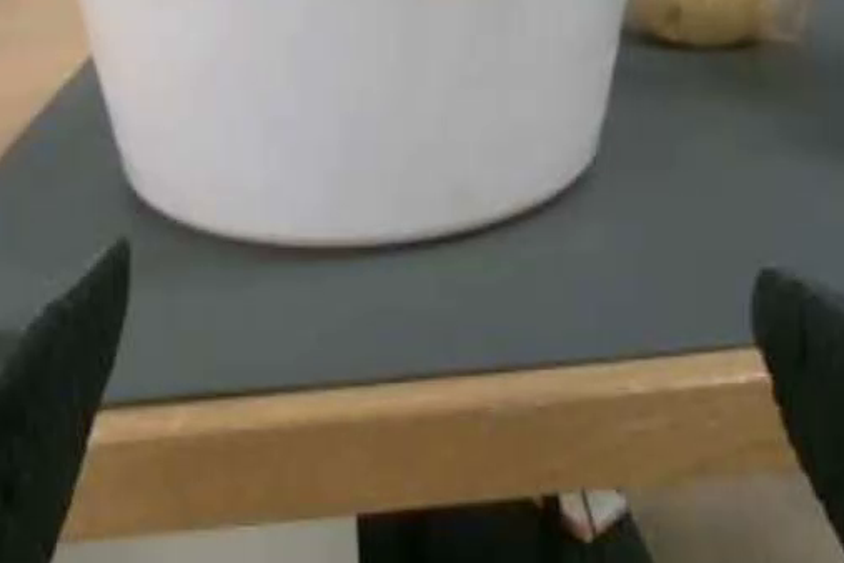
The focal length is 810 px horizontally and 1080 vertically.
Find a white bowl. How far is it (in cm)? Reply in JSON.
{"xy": [357, 25], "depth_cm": 22.9}
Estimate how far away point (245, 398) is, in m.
0.22
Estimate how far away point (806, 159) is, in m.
0.32
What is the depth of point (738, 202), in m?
0.29
